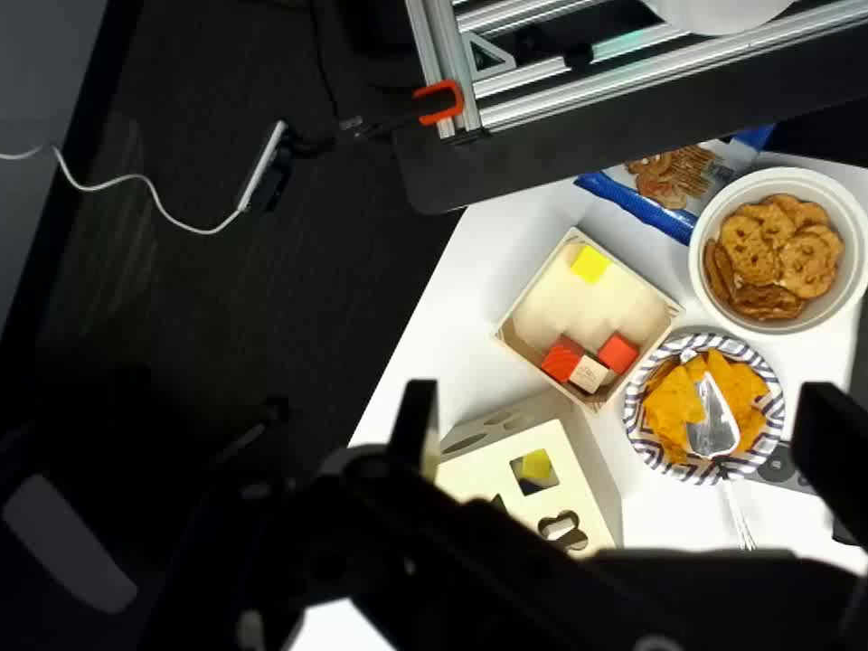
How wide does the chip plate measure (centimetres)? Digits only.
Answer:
15.1
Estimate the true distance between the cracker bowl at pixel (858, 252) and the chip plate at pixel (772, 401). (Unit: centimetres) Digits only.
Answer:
15.6
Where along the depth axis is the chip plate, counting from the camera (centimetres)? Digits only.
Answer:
63.7
